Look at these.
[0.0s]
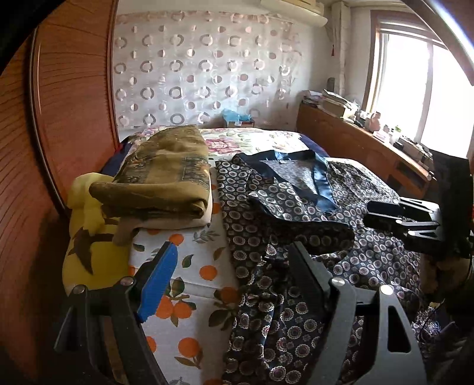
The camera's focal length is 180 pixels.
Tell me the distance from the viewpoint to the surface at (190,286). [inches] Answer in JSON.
{"result_in": 7.2}

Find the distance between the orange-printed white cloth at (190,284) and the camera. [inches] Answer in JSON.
{"result_in": 7.3}

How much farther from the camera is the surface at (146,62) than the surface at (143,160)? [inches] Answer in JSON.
{"result_in": 41.5}

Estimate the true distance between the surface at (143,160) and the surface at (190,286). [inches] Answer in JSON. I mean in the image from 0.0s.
{"result_in": 10.5}

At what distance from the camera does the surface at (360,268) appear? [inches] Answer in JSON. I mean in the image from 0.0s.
{"result_in": 8.0}

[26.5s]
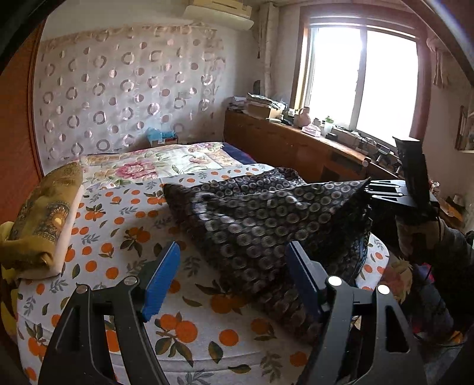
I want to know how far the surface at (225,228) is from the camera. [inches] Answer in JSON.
{"result_in": 9.1}

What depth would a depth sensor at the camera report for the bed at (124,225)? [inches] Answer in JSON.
{"result_in": 10.9}

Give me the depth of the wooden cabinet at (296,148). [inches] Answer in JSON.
{"result_in": 61.6}

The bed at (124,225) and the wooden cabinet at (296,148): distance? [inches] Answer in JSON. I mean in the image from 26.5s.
{"result_in": 62.6}

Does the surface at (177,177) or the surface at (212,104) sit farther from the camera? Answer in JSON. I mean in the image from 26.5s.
{"result": "surface at (212,104)"}

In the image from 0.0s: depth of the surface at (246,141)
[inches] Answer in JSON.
{"result_in": 50.9}

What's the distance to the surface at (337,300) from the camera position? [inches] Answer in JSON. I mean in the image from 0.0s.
{"result_in": 2.2}

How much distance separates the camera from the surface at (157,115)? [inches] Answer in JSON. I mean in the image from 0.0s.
{"result_in": 70.8}

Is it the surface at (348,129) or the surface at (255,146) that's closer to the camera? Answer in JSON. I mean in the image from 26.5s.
{"result": "surface at (348,129)"}

